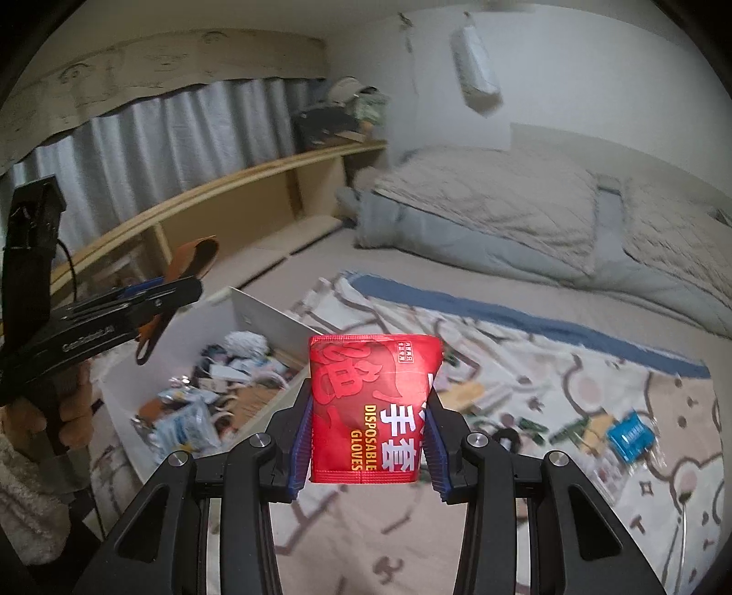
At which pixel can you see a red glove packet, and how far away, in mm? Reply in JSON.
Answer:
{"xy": [373, 408], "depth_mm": 98}

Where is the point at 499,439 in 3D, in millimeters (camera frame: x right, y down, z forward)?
(166, 158, 306)

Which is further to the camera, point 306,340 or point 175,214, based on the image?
point 175,214

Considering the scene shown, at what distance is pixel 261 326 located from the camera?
18.82 inches

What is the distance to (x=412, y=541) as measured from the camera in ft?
0.765

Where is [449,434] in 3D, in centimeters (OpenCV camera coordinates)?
(2.5, 3.8, 8.0)

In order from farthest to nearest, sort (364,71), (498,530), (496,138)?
(364,71), (496,138), (498,530)

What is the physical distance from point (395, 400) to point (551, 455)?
0.058 m

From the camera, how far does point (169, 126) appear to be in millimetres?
605

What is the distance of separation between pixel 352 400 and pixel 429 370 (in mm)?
32

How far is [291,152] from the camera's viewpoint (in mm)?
1061

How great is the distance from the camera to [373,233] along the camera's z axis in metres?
0.826

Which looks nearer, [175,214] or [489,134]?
[175,214]

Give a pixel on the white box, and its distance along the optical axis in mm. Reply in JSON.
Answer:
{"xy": [270, 316], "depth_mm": 442}

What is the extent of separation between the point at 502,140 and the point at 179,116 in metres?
1.186

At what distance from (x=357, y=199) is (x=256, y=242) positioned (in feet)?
1.322

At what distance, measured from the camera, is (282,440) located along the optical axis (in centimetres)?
7.6

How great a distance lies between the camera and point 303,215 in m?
1.173

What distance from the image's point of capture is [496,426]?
340mm
